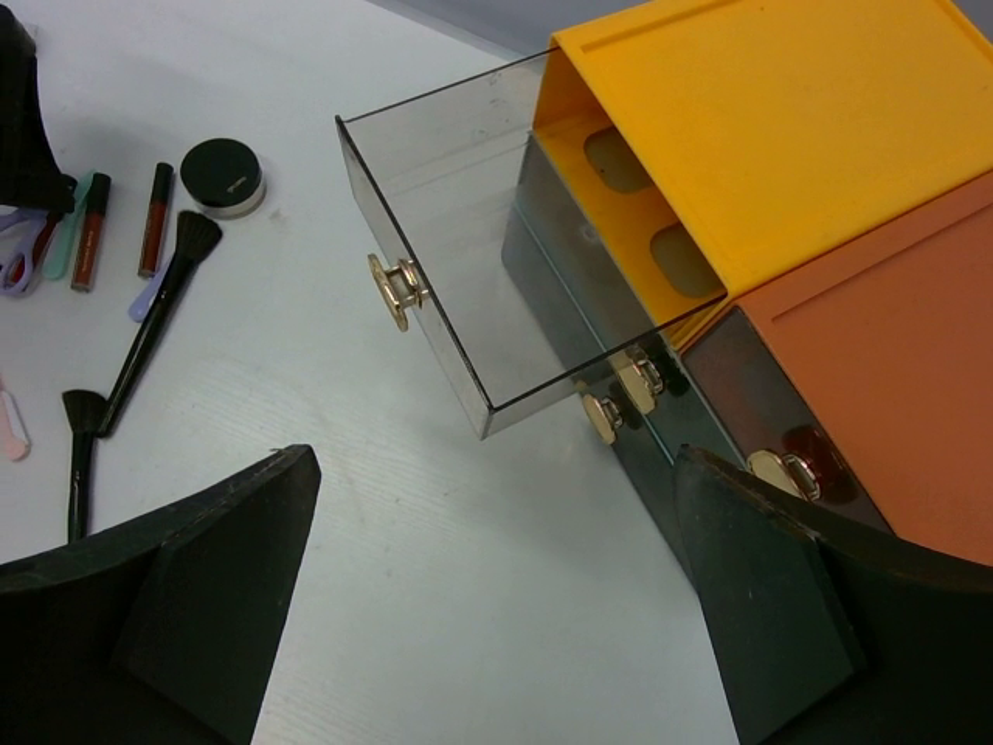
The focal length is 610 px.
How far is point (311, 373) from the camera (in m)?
0.473
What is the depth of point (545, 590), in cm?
43.9
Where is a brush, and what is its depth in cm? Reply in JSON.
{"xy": [84, 404], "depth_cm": 43.7}
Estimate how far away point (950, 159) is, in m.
0.304
